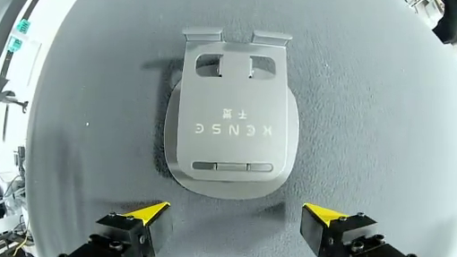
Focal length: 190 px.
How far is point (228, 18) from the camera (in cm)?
11.7
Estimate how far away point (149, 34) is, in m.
0.11
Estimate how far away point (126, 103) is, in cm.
11.3
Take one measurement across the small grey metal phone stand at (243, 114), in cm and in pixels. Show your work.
Actual size ≈ 8.3 cm
Edge pixels: (167, 110), (298, 118)
Apparent size = √((298 - 167)² + (118 - 110)²) = 131 px
